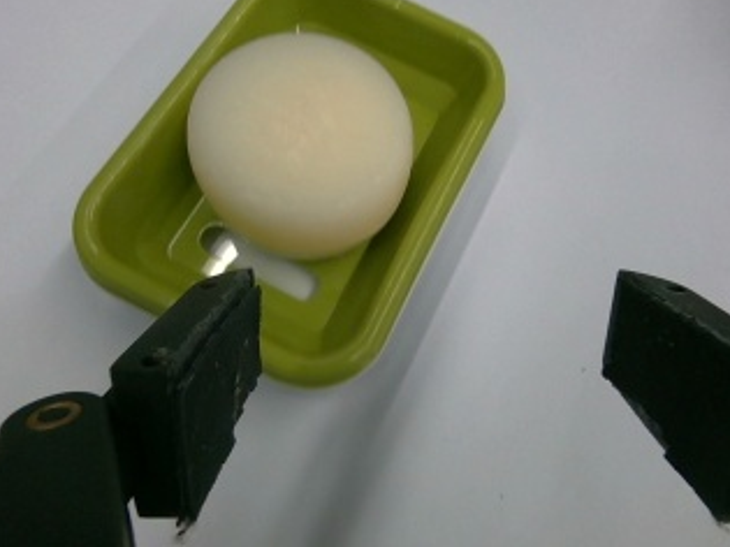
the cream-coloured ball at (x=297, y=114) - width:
6 cm
